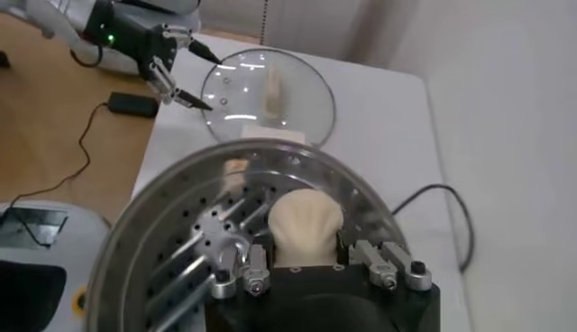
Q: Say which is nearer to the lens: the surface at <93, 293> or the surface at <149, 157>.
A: surface at <93, 293>
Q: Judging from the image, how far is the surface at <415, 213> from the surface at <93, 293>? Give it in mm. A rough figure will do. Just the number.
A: 522
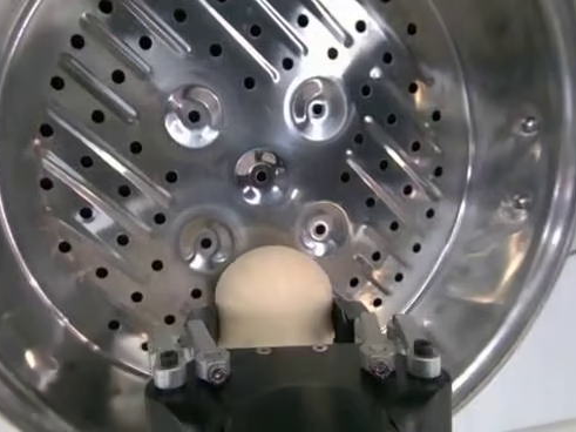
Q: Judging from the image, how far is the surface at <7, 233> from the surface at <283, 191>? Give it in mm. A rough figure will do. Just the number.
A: 152
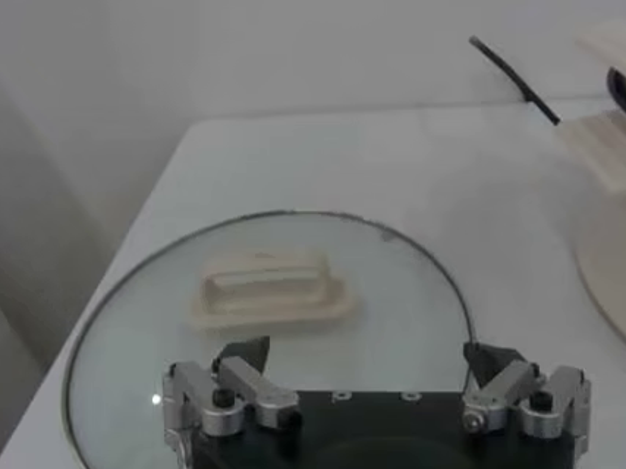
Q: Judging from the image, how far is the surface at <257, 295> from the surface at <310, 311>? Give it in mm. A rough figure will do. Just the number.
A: 36
